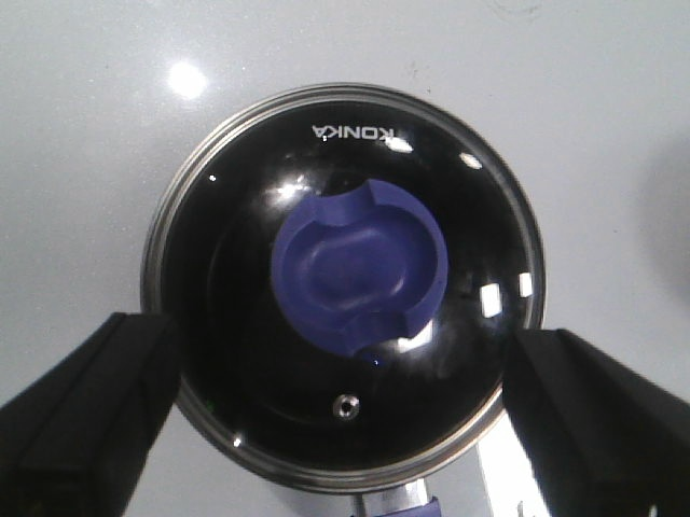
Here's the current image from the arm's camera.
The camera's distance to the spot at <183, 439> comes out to 11.7 inches.
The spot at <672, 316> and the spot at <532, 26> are 8.1 inches apart.
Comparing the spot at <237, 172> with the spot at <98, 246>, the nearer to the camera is the spot at <237, 172>.
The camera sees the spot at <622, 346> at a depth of 12.6 inches.
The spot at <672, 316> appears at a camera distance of 12.8 inches.
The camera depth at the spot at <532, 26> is 13.9 inches.
